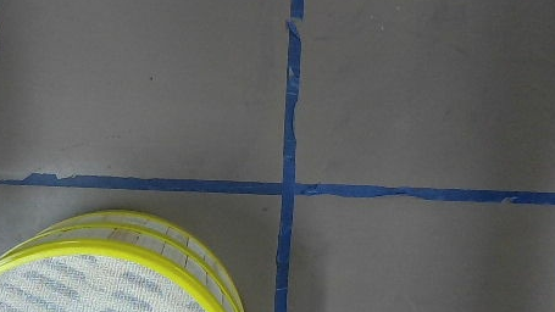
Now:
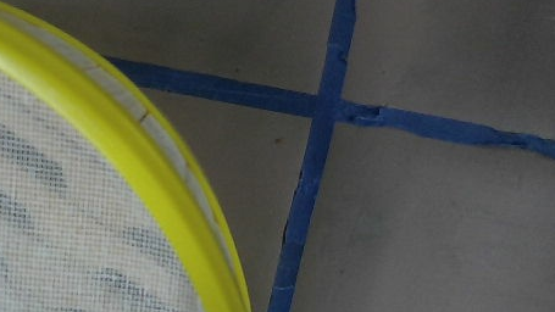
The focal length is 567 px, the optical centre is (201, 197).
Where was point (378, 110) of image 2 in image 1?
[316, 185]
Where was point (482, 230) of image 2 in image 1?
[388, 243]
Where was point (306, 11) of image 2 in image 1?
[269, 141]
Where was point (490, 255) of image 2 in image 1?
[396, 256]
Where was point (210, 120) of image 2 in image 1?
[227, 203]
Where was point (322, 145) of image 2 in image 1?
[289, 208]
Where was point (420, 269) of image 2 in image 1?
[357, 269]
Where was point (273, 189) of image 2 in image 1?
[267, 235]
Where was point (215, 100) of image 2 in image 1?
[228, 193]
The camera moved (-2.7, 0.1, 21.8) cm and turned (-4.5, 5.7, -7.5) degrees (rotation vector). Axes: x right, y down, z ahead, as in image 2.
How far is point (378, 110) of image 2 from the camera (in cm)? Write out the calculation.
In image 1: (316, 185)
Lens distortion: small
With the camera's turn undone = (316, 185) rotated by (4.5, -5.7, 7.5) degrees = (262, 152)
Shift in x = 262 - 378 = -116 px
Pixels from centre = 262 - 201 = 61 px
Depth = (focal length * move right - pixels from centre * move ahead) / shift = (567 * (-2.7) - 61 * 21.8) / (-116) = (-1530.9 - 1329.8) / (-116) = -2860.7 / (-116) = 24.7 cm
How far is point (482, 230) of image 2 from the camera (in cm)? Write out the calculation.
In image 1: (388, 243)
Lens distortion: small
With the camera's turn undone = (388, 243) rotated by (4.5, -5.7, 7.5) degrees = (322, 217)
Shift in x = 322 - 482 = -160 px
Pixels from centre = 322 - 201 = 121 px
Depth = (focal length * move right - pixels from centre * move ahead) / shift = (567 * (-2.7) - 121 * 21.8) / (-160) = (-1530.9 - 2637.8) / (-160) = -4168.7 / (-160) = 26.1 cm
